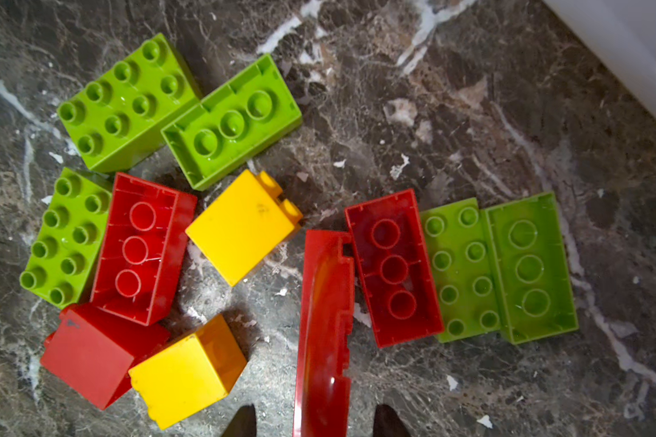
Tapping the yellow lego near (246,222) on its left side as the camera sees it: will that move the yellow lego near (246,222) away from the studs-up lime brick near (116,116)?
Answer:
yes
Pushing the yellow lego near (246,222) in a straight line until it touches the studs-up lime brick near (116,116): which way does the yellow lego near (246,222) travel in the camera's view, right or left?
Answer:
left
